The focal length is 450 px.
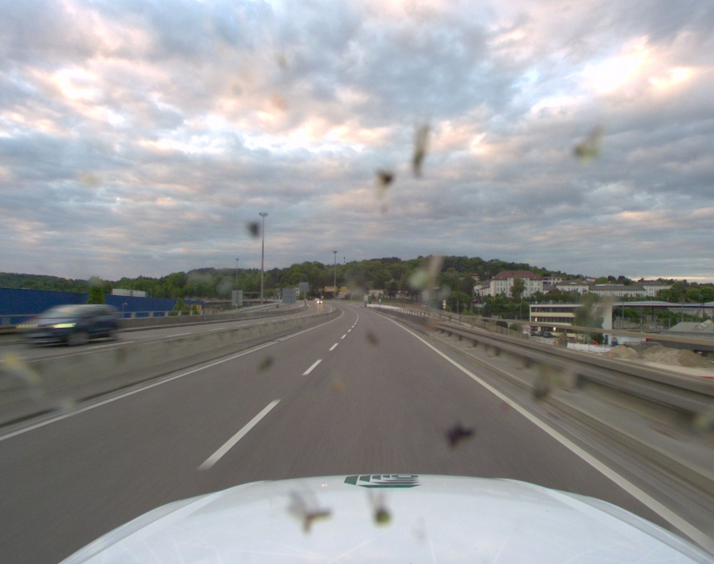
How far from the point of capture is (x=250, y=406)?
709cm

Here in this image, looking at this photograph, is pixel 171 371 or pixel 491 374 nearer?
pixel 491 374

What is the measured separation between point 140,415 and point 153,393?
178cm

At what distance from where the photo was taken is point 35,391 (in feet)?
25.2

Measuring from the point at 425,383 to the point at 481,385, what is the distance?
1.08 metres

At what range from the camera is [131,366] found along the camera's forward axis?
417 inches

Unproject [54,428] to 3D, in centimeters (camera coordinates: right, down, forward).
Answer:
(-392, 189, 600)

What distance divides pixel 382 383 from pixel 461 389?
5.49 ft

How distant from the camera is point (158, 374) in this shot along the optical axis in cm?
1046

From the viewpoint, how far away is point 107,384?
351 inches

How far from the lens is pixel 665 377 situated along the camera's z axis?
4587mm

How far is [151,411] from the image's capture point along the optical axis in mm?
6968

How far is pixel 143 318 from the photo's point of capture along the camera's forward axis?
30786 mm

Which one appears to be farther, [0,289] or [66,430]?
[0,289]

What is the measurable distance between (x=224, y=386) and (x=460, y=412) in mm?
4984

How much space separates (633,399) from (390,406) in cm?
327

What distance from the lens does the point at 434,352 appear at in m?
14.8

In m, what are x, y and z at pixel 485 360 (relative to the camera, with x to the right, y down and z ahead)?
(3.16, 1.89, 10.81)

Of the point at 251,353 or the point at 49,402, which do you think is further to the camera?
the point at 251,353

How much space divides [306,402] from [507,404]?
3.14m

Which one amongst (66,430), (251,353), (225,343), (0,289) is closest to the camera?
(66,430)

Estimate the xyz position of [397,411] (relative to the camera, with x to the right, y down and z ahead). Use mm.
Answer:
(611, 1875, 6497)

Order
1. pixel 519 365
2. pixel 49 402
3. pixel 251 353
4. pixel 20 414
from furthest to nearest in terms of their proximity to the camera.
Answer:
pixel 251 353, pixel 519 365, pixel 49 402, pixel 20 414
